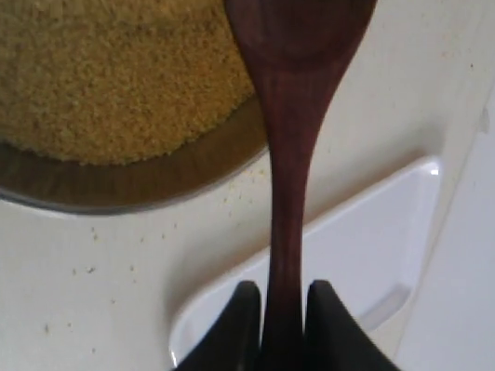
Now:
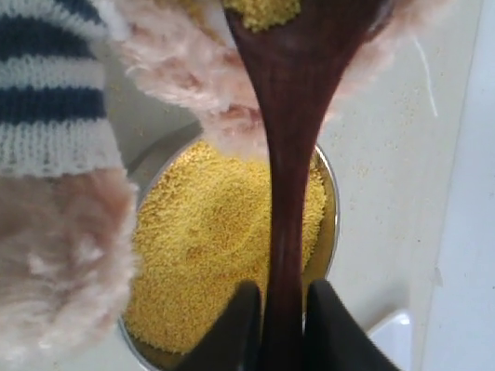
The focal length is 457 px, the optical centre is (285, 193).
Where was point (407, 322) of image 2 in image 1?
[436, 172]
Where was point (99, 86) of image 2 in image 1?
out of view
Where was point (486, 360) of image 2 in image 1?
out of view
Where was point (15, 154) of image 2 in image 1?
out of view
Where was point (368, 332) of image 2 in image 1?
[384, 180]
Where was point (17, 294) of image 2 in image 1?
out of view
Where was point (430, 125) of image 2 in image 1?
out of view
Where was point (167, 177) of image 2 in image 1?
out of view
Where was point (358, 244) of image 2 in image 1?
[391, 54]
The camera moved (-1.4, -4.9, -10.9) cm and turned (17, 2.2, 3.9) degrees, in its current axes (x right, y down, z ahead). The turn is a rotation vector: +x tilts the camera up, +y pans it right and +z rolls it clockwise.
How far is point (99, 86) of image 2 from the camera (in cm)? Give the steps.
In image 1: out of view, so can't triangulate
Estimated depth ≈ 12.5 cm
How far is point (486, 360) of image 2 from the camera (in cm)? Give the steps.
In image 1: out of view, so can't triangulate
Estimated depth ≈ 51.1 cm
